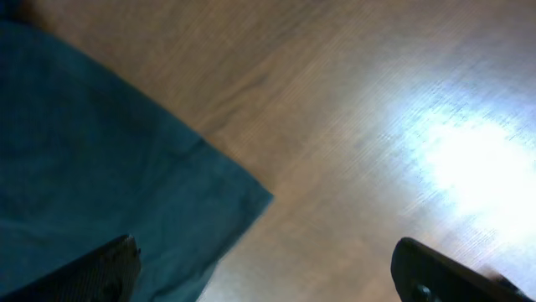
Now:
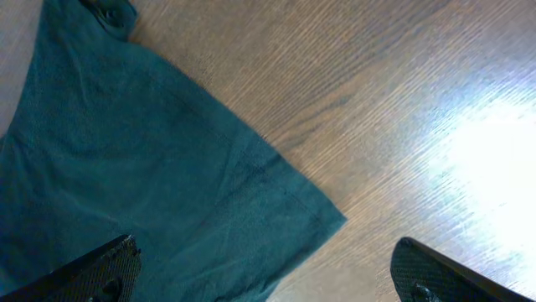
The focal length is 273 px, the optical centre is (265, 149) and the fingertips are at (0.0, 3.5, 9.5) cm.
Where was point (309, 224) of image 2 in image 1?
[239, 206]
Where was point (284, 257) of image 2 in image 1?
[218, 241]
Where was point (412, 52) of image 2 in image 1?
[319, 31]
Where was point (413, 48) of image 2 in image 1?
[320, 27]
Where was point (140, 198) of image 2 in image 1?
[53, 200]
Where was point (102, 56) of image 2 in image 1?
out of view
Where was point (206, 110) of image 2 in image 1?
[119, 97]
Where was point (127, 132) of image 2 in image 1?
[28, 127]
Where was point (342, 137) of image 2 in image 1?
[262, 117]
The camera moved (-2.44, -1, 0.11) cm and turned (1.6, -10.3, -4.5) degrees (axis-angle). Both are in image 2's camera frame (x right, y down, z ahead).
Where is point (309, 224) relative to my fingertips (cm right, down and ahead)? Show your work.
In image 1: (239, 206)
Lens distortion: small
Corrected for the turn = (239, 206) rotated by (-1.6, 10.3, 4.5) degrees = (283, 214)
Shift in x = 283 - 309 = -26 px
Pixels from centre = 283 - 265 = 18 px
Depth = (focal length * move right - pixels from centre * move ahead) / shift = (273 * (-2.44) - 18 * 0.11) / (-26) = (-666.12 - 1.98) / (-26) = -668.1 / (-26) = 25.7 cm
Right of the camera = (x - centre x) * depth / focal length = (309 - 265) * 25.7 / 273 = 4.1 cm
Down from the camera = (y - centre y) * depth / focal length = (224 - 149) * 25.7 / 273 = 7.1 cm
Offset = (right, down, depth) - fingertips = (4.1, 7.1, 25.7) - (0.0, 3.5, 9.5) = (4.1, 3.6, 16.2) cm
Between the fingers? no
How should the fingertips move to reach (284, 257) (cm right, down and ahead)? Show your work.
In image 1: (218, 241)
Lens distortion: small
Corrected for the turn = (218, 241) rotated by (-1.6, 10.3, 4.5) degrees = (260, 246)
Shift in x = 260 - 284 = -24 px
Pixels from centre = 260 - 265 = -5 px
Depth = (focal length * move right - pixels from centre * move ahead) / shift = (273 * (-2.44) - (-5) * 0.11) / (-24) = (-666.12 - (-0.55)) / (-24) = -665.57 / (-24) = 27.7 cm
Right of the camera = (x - centre x) * depth / focal length = (284 - 265) * 27.7 / 273 = 1.9 cm
Down from the camera = (y - centre y) * depth / focal length = (257 - 149) * 27.7 / 273 = 11.0 cm
Offset = (right, down, depth) - fingertips = (1.9, 11.0, 27.7) - (0.0, 3.5, 9.5) = (1.9, 7.5, 18.2) cm
Between the fingers? no
